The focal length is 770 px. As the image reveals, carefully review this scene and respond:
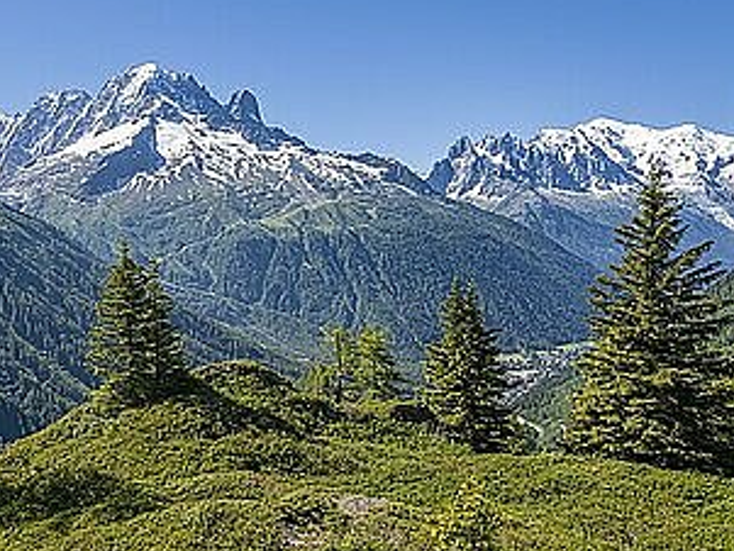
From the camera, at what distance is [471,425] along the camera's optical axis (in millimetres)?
47945

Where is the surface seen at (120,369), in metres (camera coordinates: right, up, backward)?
(-12.93, -4.92, -38.91)

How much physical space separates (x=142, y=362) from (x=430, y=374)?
73.6 feet

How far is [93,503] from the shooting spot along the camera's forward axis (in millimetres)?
24650

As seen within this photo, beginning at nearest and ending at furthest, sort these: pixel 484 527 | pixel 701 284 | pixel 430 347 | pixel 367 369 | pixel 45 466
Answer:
pixel 484 527 → pixel 45 466 → pixel 701 284 → pixel 430 347 → pixel 367 369

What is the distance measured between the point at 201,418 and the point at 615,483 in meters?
17.5

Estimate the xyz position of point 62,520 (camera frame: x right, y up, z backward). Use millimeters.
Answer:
(-9689, -7780, -23372)

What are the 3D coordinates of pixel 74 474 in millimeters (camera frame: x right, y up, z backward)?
(-11174, -7576, -28124)

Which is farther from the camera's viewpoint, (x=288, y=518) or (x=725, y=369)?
(x=725, y=369)

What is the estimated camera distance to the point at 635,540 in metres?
23.7

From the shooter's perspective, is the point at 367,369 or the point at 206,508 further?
the point at 367,369

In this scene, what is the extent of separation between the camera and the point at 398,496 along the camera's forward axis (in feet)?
92.2

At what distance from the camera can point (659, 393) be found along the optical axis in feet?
125

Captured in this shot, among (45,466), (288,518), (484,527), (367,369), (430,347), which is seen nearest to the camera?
(484,527)

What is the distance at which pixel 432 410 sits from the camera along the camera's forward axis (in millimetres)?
48085

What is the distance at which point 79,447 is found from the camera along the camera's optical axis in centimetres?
3272

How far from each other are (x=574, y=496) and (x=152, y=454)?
16.4 metres

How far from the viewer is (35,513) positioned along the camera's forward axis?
2413 centimetres

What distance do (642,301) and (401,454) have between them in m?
14.4

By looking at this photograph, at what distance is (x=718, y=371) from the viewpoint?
4033cm

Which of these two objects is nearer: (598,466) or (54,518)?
(54,518)

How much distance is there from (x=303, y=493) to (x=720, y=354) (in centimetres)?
2630

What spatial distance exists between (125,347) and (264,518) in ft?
62.1
